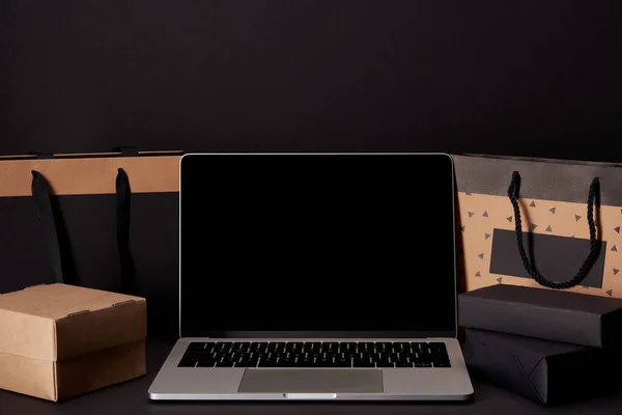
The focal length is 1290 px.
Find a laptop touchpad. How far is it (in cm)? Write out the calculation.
Pixel: (311, 381)
Endpoints: (242, 381), (382, 381)
Size in the image = 382 - 242 = 140 px
True size ≈ 13.7 cm
Distance = focal length × true size / size in the image = 1290 × 13.7 / 140 = 126.2 cm
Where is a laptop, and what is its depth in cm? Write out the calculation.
Pixel: (316, 278)
Endpoints: (179, 291), (453, 269)
Size in the image = √((453 - 179)² + (291 - 269)²) = 275 px
True size ≈ 29.8 cm
Distance = focal length × true size / size in the image = 1290 × 29.8 / 275 = 139.8 cm
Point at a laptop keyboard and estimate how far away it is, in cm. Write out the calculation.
Pixel: (315, 354)
Endpoints: (185, 354), (448, 356)
Size in the image = √((448 - 185)² + (356 - 354)²) = 263 px
True size ≈ 27.1 cm
Distance = focal length × true size / size in the image = 1290 × 27.1 / 263 = 132.9 cm
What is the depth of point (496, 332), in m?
1.282
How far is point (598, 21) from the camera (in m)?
1.522
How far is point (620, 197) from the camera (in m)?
1.307
